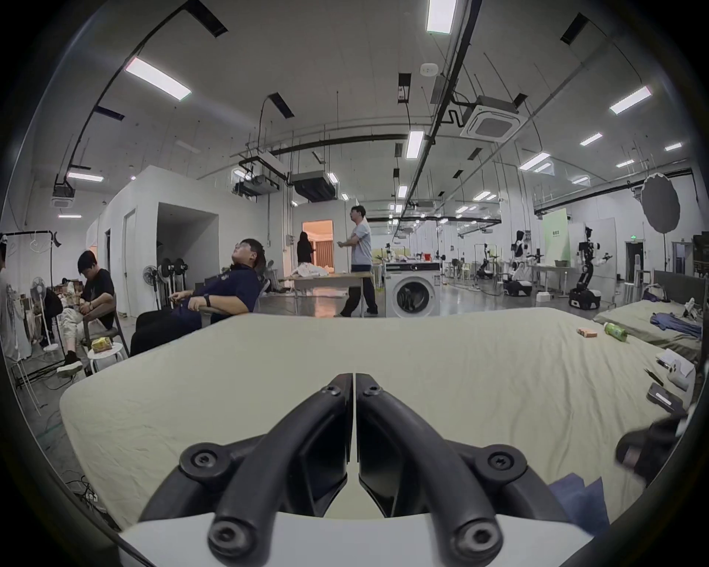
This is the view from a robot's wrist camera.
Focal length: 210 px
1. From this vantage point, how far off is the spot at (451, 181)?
25.4 feet.
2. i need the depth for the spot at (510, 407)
1.0 feet.
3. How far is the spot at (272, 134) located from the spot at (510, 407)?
25.3 feet.
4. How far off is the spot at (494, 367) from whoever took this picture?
1.6 feet.
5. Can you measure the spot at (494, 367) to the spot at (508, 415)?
0.7 feet.
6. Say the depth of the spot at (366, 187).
27.7 feet.
